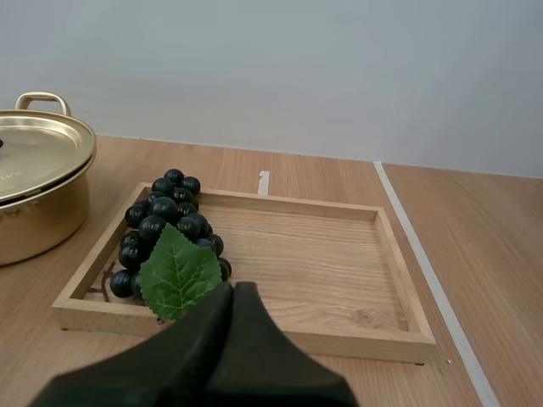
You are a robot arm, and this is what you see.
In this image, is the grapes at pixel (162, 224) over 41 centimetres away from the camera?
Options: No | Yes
No
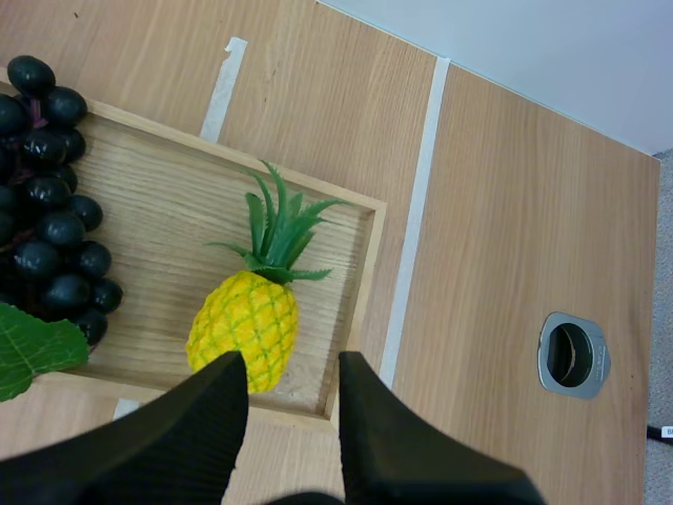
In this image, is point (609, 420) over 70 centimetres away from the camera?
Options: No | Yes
No
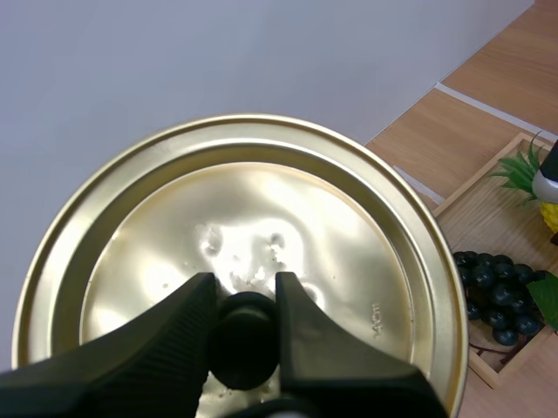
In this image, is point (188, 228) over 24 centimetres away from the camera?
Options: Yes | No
No
